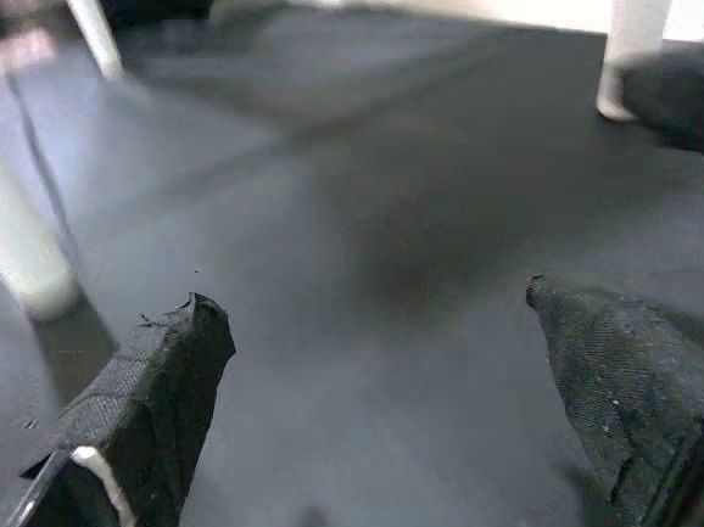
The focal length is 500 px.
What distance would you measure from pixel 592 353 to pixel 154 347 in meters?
0.07

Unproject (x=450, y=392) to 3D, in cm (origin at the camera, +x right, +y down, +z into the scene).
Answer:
(3.7, 4.9, 19.3)

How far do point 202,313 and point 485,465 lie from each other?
123 millimetres

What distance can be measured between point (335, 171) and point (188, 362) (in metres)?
0.28

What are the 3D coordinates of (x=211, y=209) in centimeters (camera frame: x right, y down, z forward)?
(-9.5, -3.6, 33.7)

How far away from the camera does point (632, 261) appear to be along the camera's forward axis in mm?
235

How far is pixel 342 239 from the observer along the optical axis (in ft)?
0.93

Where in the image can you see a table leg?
(10, 241)

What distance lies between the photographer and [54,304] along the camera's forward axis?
27.2cm

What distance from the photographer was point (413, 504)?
0.540ft

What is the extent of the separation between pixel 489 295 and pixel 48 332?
0.22 metres

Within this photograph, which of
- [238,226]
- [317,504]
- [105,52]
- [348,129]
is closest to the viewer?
[317,504]

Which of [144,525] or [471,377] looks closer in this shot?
[144,525]

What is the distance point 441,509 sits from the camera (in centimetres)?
16.2

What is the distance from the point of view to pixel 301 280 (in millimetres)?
260

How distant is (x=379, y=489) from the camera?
169 mm

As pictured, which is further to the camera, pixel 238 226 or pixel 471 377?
pixel 238 226

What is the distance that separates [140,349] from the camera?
7.7 centimetres
